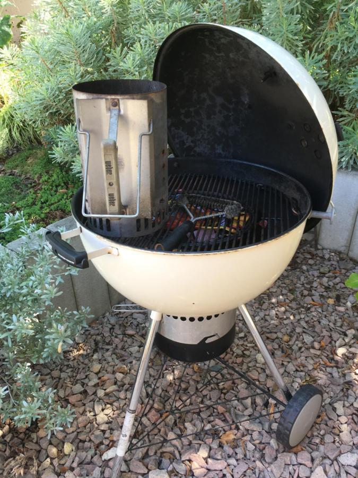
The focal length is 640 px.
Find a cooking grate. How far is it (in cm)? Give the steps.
Pixel: (224, 232)
Opposite edges: (118, 240), (297, 206)
Span in the image = √((297 − 118)² + (240 − 206)²) = 182 px
Real span ≈ 45.0 cm
Depth = focal length × real span / span in the image = 640 × 45.0 / 182 = 158.2 cm
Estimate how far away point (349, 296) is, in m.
2.158
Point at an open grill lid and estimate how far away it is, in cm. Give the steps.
Pixel: (247, 104)
Opposite edges: (163, 44), (334, 170)
Span in the image = √((334 − 163)² + (170 − 44)²) = 212 px
Real span ≈ 53.7 cm
Depth = focal length × real span / span in the image = 640 × 53.7 / 212 = 162.1 cm
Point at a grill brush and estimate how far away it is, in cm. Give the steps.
Pixel: (190, 223)
Opposite edges: (155, 245), (236, 201)
Span in the image = √((236 − 155)² + (245 − 201)²) = 92 px
Real span ≈ 22.4 cm
Depth = focal length × real span / span in the image = 640 × 22.4 / 92 = 155.8 cm
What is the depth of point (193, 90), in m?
1.714
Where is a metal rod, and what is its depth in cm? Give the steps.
Pixel: (203, 430)
Opposite edges: (131, 449), (282, 410)
Span in the image = √((282 − 131)² + (449 − 410)²) = 156 px
Real span ≈ 40.7 cm
Depth = focal length × real span / span in the image = 640 × 40.7 / 156 = 167.0 cm
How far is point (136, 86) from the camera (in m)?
1.446
